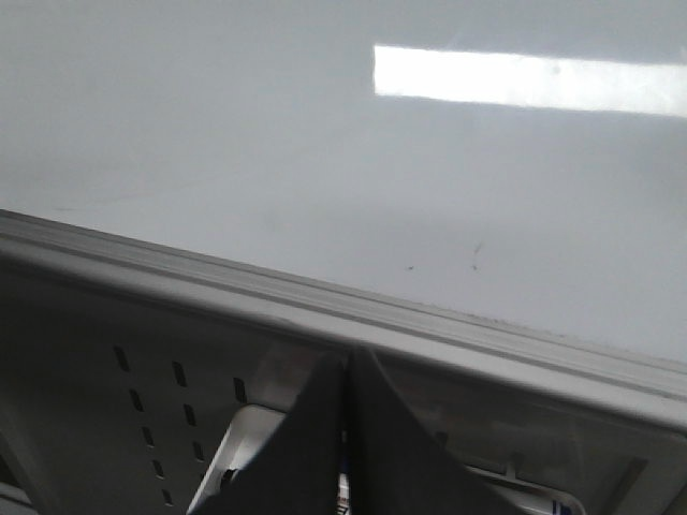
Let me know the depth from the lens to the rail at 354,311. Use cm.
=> Approximately 21.9 cm
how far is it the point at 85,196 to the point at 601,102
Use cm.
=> Approximately 21.1 cm
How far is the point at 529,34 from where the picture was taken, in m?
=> Approximately 0.207 m
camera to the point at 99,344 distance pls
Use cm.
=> Approximately 31.3 cm
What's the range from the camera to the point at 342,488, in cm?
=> Approximately 9.3 cm
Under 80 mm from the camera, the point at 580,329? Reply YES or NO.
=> NO
